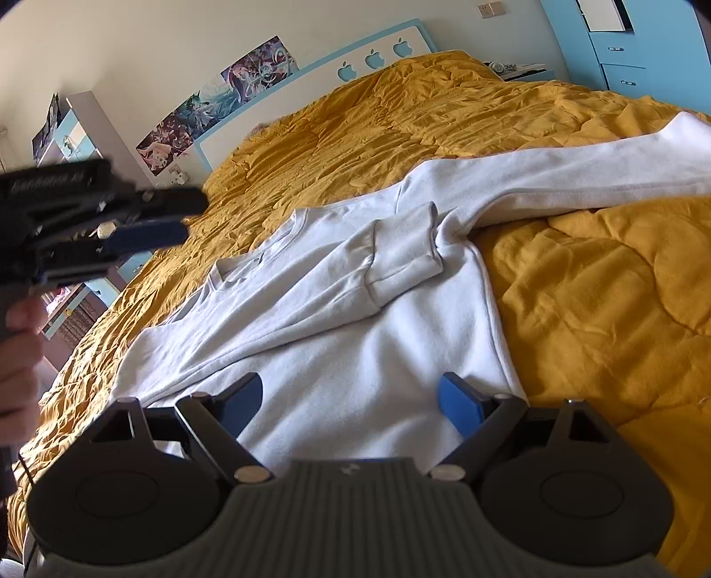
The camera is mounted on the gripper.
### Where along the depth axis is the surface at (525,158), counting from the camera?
~273 millimetres.

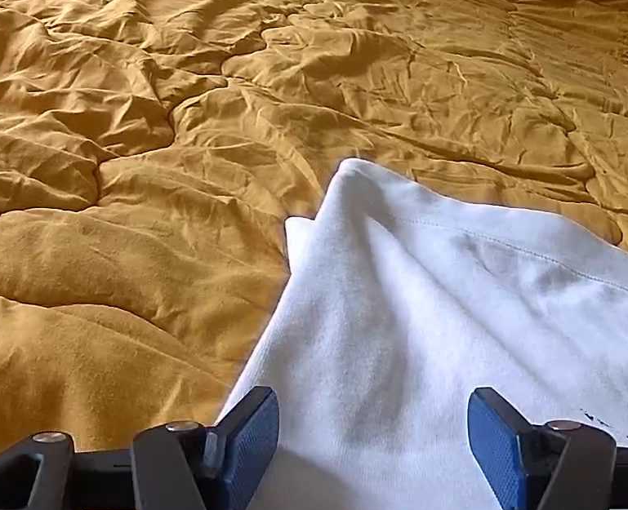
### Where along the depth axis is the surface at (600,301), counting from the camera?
~318 millimetres.

